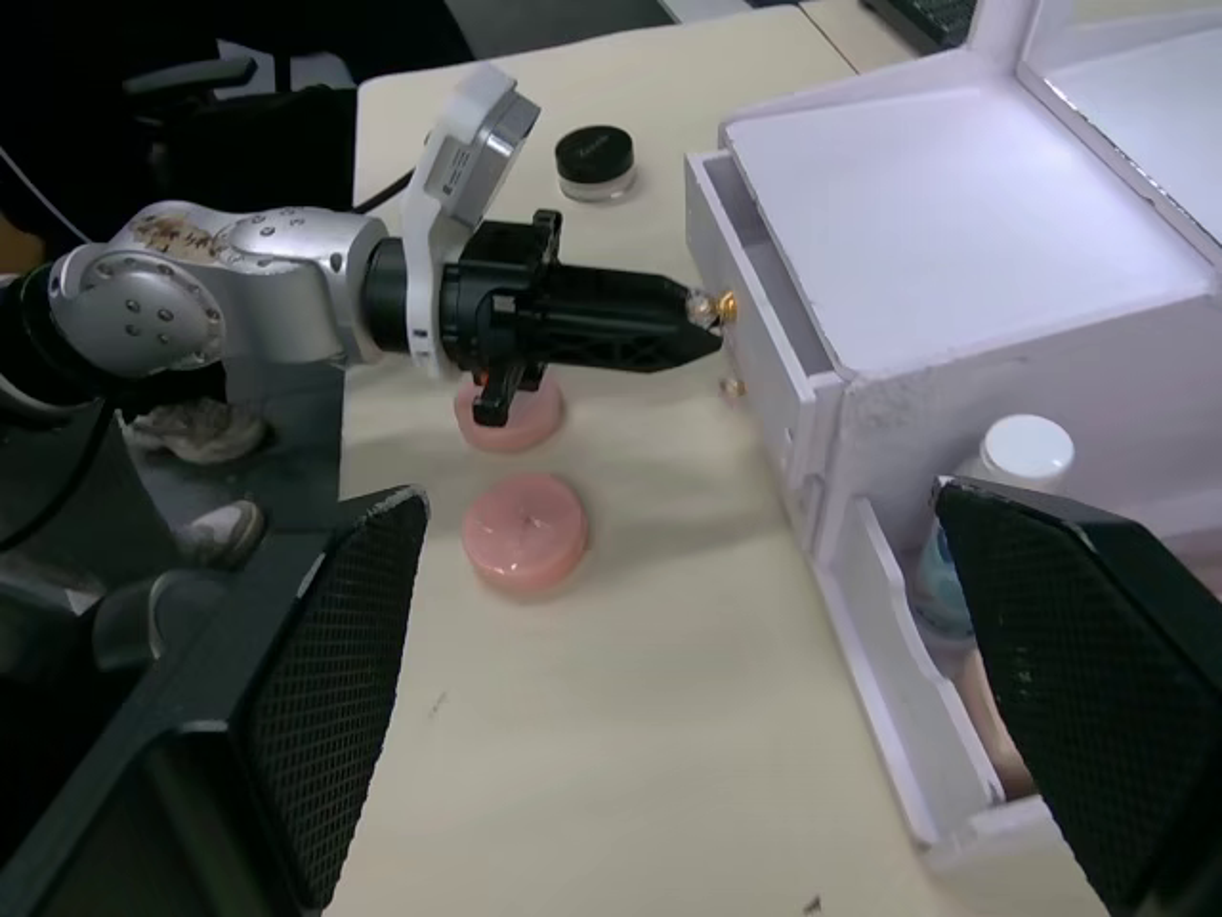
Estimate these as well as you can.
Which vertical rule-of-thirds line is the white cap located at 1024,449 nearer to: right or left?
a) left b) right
b
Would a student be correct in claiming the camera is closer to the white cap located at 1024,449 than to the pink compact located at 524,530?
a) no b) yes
b
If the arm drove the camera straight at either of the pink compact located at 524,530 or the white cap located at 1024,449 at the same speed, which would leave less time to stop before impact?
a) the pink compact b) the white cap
b
